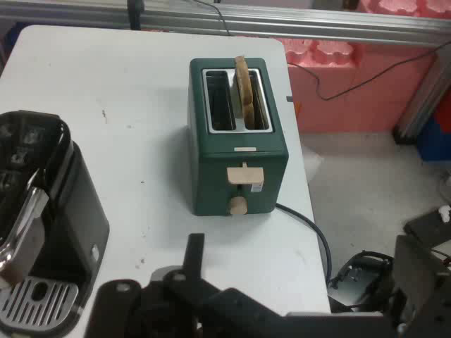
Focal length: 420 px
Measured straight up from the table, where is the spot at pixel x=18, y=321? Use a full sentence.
Measured up from the table, the spot at pixel x=18, y=321 is at 4.3 cm.
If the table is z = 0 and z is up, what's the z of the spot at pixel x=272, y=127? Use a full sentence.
Measured up from the table, the spot at pixel x=272, y=127 is at 16.9 cm.
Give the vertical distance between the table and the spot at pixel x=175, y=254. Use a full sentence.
Relative to the table, the height of the spot at pixel x=175, y=254 is 0.0 cm.
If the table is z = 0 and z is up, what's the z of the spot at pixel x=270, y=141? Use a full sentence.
The spot at pixel x=270, y=141 is 16.5 cm above the table.
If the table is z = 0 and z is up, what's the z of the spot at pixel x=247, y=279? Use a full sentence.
The spot at pixel x=247, y=279 is 0.0 cm above the table.
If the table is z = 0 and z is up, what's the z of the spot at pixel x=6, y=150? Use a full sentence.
Measured up from the table, the spot at pixel x=6, y=150 is at 25.8 cm.
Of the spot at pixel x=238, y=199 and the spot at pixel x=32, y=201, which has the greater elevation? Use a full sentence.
The one that's higher is the spot at pixel x=32, y=201.
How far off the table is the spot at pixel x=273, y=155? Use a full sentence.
The spot at pixel x=273, y=155 is 16.0 cm above the table.
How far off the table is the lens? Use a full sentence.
The camera is 59.7 cm above the table.
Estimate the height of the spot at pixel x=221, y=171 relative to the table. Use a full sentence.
Measured up from the table, the spot at pixel x=221, y=171 is at 12.9 cm.
